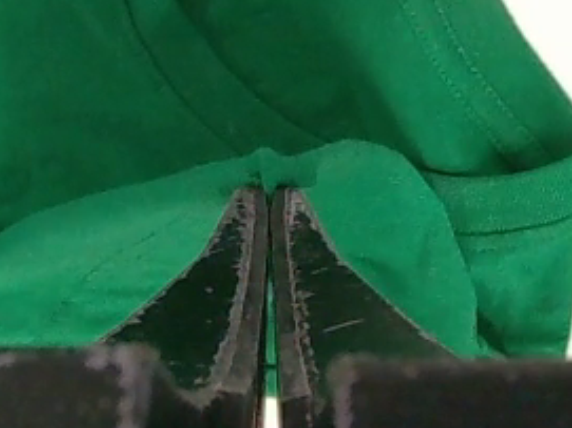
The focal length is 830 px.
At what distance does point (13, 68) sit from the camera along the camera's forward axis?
0.27 meters

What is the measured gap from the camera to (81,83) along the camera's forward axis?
0.864 feet

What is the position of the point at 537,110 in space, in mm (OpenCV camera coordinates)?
(70, -29, 227)

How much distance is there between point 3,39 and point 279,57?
0.311 ft

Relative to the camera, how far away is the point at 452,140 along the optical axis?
0.23m

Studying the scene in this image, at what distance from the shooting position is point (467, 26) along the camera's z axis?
0.22 metres

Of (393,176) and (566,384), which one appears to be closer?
(566,384)

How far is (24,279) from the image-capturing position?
0.27 m

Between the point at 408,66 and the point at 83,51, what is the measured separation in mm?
105

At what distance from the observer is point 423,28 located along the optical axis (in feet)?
0.73

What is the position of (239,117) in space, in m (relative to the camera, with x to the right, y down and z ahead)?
(-0.015, -0.031, 0.253)

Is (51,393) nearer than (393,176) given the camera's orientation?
Yes

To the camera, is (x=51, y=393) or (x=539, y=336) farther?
(x=539, y=336)

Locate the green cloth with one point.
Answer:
(290, 169)

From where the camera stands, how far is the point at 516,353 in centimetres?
26.1

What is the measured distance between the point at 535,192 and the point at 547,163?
10mm

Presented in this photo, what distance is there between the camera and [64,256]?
0.856 ft

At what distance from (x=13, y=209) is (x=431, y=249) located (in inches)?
6.03
